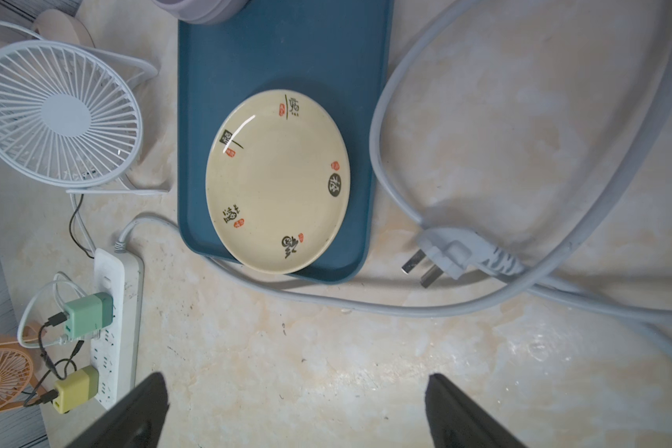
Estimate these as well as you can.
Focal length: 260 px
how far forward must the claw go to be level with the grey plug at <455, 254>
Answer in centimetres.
7.3
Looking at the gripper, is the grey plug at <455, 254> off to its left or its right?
right
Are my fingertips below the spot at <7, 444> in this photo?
no
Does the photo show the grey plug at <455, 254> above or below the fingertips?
above
